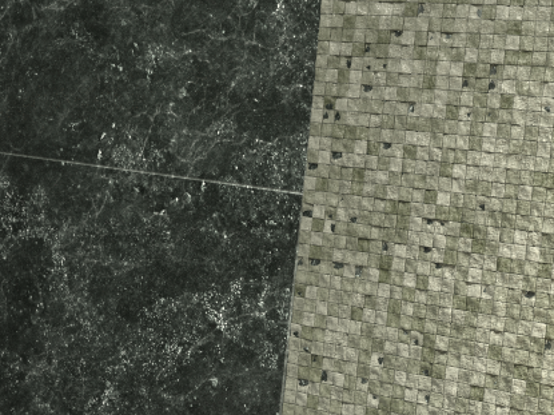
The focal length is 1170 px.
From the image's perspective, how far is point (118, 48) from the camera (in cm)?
198

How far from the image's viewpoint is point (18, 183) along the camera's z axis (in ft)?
6.91

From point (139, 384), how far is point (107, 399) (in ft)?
0.24

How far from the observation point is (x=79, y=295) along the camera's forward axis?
2.02m

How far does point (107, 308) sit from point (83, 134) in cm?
30

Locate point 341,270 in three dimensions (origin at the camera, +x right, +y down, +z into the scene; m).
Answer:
(0.10, 0.09, 1.74)

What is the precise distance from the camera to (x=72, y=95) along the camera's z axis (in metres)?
2.04

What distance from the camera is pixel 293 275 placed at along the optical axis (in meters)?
1.78

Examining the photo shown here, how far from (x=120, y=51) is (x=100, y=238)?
313mm

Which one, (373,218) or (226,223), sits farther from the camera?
(226,223)

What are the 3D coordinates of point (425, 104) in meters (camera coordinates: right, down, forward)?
(0.21, -0.15, 1.66)

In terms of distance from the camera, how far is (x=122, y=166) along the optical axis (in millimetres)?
1976

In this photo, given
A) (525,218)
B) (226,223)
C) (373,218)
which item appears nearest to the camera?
(525,218)

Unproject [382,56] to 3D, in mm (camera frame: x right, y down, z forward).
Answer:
(155, -221, 1700)

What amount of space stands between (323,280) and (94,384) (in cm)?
49

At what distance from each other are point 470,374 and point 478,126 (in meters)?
0.35

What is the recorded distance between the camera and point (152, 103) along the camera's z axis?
6.37ft

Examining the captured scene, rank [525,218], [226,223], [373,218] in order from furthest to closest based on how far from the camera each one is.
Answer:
[226,223] > [373,218] > [525,218]

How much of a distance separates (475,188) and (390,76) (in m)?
0.21

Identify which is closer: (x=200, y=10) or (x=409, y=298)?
(x=409, y=298)

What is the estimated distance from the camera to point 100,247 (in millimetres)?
1999

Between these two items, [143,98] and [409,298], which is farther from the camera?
[143,98]

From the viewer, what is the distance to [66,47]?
2048 millimetres
